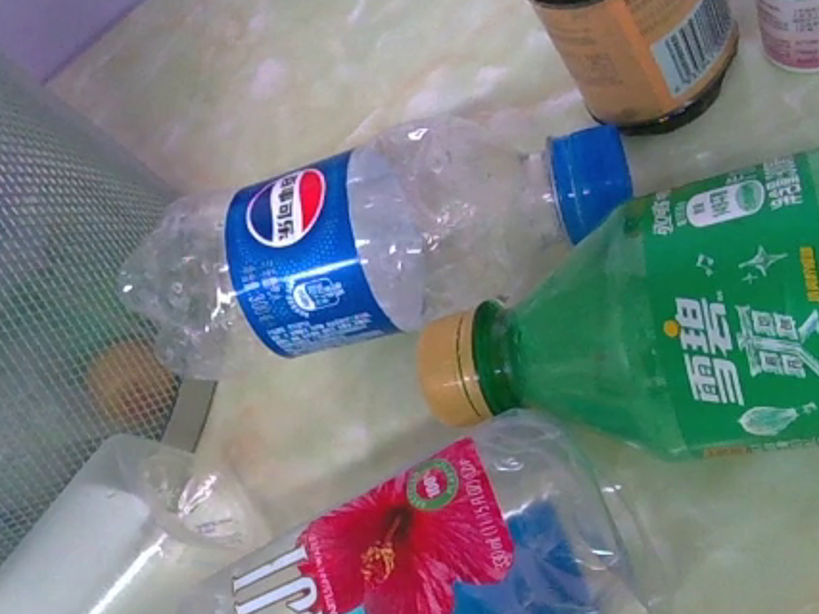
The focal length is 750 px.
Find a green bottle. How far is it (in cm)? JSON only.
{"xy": [785, 302], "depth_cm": 13.4}
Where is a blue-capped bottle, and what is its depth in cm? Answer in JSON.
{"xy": [432, 219], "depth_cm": 19.9}
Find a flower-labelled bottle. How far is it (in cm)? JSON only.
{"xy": [488, 568], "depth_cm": 16.2}
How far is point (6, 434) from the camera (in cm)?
22.6
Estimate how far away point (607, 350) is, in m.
0.15
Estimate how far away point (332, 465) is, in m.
0.25
